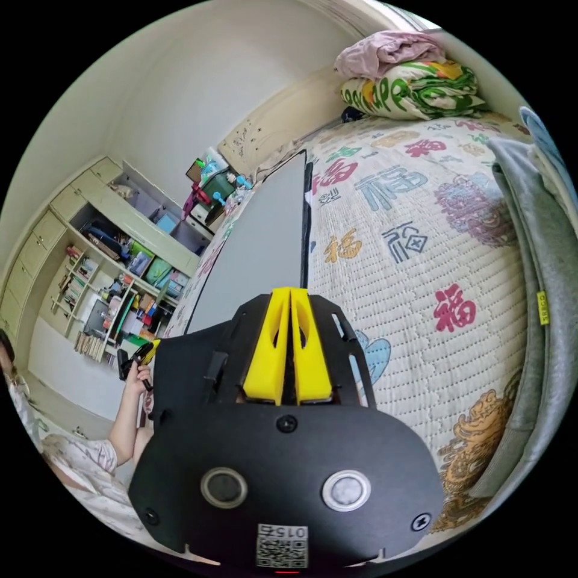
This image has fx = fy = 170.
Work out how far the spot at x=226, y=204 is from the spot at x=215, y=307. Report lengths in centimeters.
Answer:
Around 216.6 centimeters, point to point.
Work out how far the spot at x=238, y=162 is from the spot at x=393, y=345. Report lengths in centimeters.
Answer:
Around 314.2 centimeters, point to point.
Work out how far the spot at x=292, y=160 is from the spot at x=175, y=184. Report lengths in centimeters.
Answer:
Around 275.9 centimeters, point to point.
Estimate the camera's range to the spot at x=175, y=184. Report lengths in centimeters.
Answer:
The spot at x=175, y=184 sits about 253.6 centimeters away.
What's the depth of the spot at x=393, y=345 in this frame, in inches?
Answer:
Around 8.4 inches.
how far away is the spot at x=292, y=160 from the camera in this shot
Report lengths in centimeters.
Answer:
136.5 centimeters from the camera.
